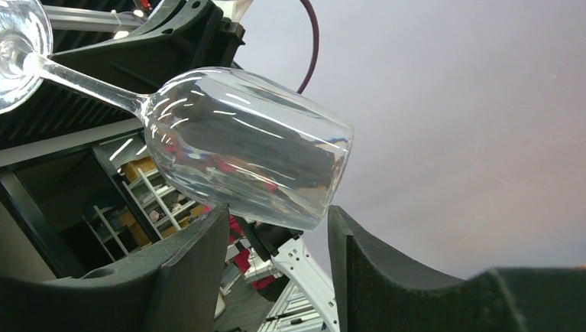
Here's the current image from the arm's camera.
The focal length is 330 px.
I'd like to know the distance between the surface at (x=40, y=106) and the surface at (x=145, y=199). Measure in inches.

60.9 inches.

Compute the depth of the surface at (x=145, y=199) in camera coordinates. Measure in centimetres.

412.8 centimetres.

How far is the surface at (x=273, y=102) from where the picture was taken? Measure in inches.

6.0 inches.

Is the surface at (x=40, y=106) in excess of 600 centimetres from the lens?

No.

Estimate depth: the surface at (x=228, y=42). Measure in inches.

10.0 inches.

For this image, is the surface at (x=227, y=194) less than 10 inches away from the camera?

Yes.

